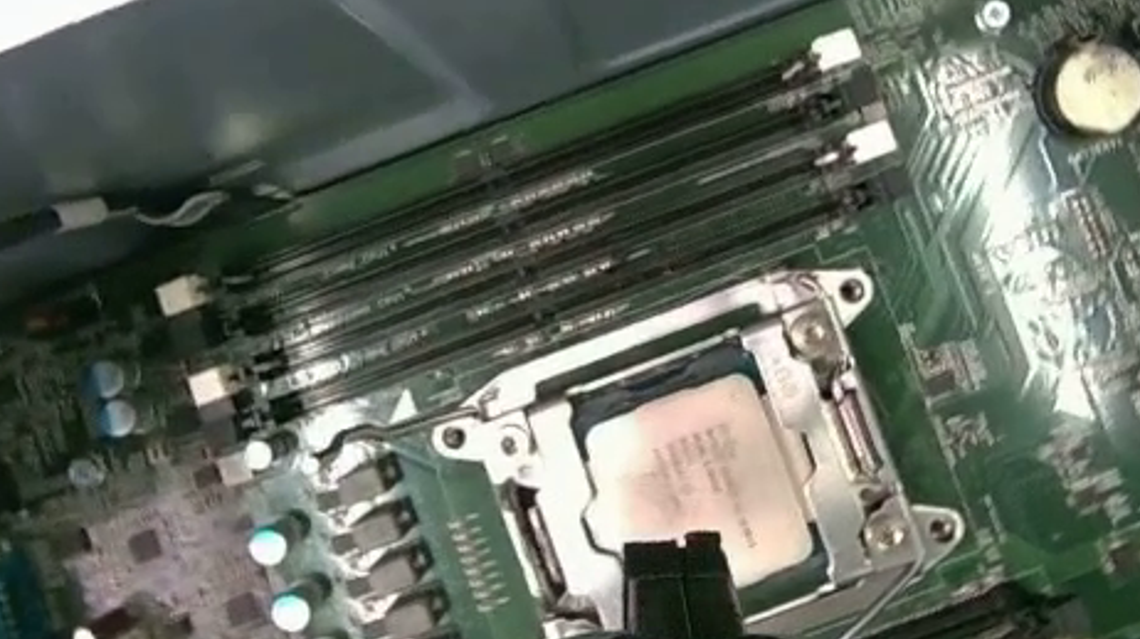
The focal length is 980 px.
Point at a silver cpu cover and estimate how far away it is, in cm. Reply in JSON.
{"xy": [719, 413], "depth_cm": 20.9}
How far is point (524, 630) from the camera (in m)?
0.215
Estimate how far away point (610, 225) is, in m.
0.218
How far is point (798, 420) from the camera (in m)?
0.209
